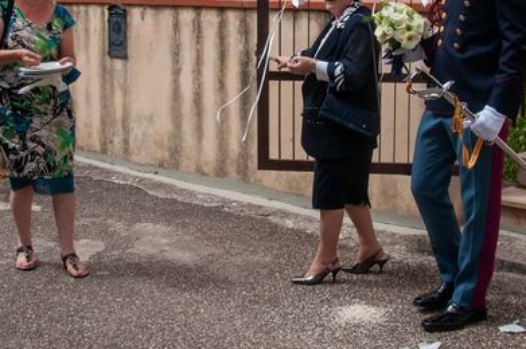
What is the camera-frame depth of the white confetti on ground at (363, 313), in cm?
465.6
